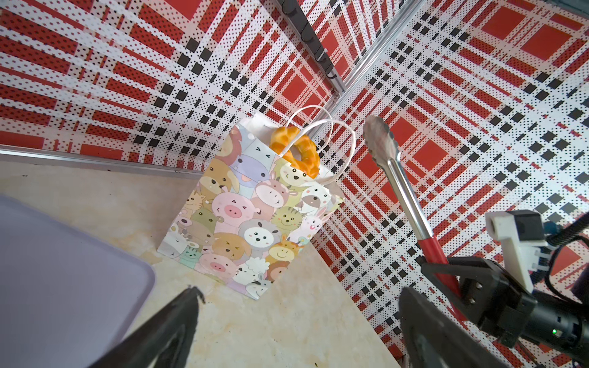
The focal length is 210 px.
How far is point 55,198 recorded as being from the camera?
1.017ft

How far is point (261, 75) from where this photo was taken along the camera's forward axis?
21.37 inches

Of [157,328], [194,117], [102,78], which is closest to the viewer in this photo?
[157,328]

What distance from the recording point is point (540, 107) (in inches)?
21.36

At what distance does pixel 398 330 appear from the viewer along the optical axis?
2.183 feet

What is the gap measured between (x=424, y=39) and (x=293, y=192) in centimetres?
72.4

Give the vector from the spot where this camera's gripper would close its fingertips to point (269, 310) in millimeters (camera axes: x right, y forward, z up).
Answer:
(-60, 333, -199)

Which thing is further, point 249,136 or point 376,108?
point 376,108

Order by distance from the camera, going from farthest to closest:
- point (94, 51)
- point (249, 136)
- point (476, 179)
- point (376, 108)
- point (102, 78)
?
point (376, 108) > point (476, 179) > point (102, 78) > point (94, 51) > point (249, 136)

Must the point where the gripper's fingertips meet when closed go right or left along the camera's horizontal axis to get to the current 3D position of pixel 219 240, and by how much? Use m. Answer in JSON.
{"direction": "left", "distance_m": 0.132}

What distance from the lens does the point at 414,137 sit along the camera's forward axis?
0.679 m

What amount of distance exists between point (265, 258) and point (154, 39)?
0.413 m

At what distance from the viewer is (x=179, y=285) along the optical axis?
13.49 inches

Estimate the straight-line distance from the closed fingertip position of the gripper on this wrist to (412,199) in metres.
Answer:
0.263

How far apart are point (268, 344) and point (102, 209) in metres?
0.361

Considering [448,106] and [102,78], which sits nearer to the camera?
[102,78]

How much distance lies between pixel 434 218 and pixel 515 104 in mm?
361

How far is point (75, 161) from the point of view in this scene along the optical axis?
1.248 feet

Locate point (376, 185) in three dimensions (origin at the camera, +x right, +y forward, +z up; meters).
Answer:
(0.272, 0.723, -0.014)

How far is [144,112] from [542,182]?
97.8 cm

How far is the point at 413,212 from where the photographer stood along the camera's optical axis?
29.7 centimetres

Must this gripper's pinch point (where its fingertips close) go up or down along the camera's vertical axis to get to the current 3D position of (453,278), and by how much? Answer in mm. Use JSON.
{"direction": "down", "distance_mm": 75}

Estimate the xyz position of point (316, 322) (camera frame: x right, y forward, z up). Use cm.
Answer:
(4.1, 49.3, -31.4)

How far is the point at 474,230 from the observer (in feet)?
1.950

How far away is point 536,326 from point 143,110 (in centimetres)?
69.8

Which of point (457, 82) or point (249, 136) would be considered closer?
point (249, 136)

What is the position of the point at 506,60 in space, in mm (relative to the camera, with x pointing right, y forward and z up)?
(587, 581, 321)
